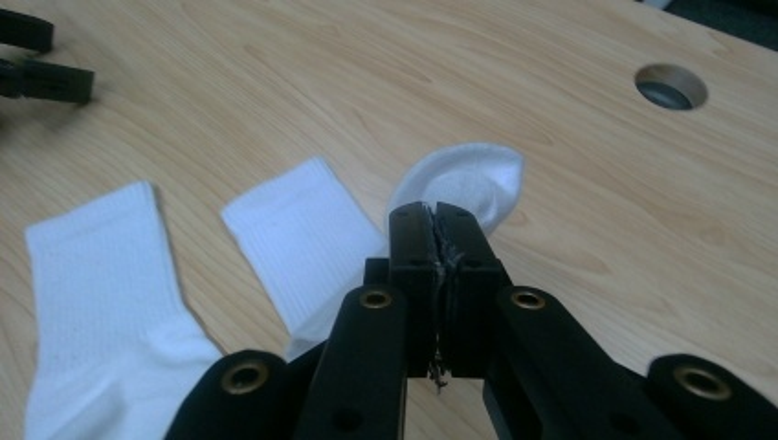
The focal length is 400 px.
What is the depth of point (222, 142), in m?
0.271
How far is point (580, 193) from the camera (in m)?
0.246
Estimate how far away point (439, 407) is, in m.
0.187
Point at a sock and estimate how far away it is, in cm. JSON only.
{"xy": [303, 231], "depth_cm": 23.5}
